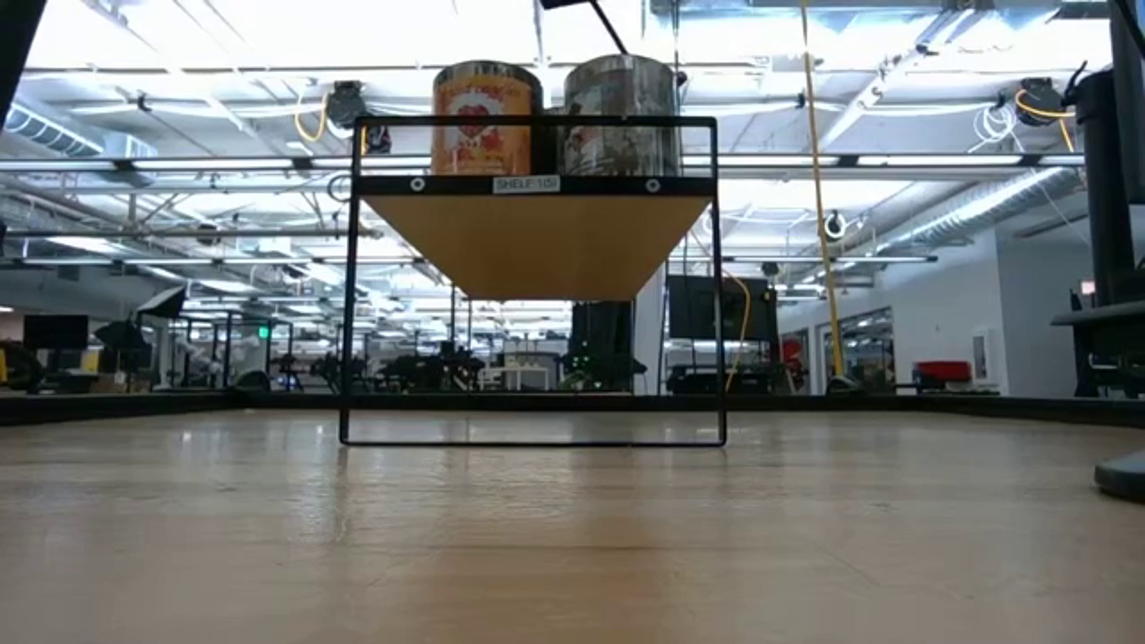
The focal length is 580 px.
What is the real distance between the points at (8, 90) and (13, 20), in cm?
4.8
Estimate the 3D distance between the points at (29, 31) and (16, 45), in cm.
1.6
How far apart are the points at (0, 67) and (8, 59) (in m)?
0.008
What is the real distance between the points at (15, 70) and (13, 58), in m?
0.008
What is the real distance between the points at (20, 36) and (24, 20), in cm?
1.2
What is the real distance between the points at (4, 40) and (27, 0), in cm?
3.6
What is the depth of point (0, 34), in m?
0.40
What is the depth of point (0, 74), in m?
0.41
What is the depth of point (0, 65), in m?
0.40
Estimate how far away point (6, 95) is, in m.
0.41
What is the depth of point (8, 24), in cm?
40.2
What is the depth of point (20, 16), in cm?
41.1
